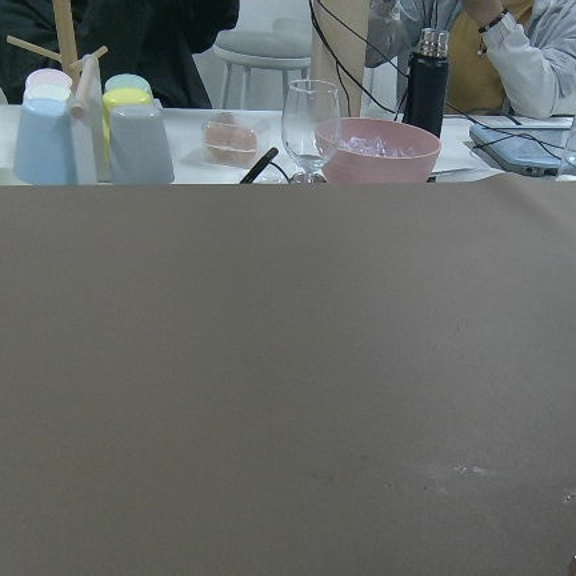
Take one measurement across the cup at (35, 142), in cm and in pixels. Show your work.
Actual span ≈ 6.2 cm
Opposite edges: (16, 142), (71, 142)
Span in pixels = 71 - 16 = 55 px
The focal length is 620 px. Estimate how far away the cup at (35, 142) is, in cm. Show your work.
Distance = focal length * actual span / span in pixels = 620 * 6.2 / 55 = 69.9 cm
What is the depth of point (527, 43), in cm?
145.3
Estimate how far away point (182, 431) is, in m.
0.378
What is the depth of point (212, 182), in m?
0.978
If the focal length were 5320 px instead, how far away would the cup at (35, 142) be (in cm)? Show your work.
Distance = focal length * actual span / span in pixels = 5320 * 6.2 / 55 = 599.7 cm
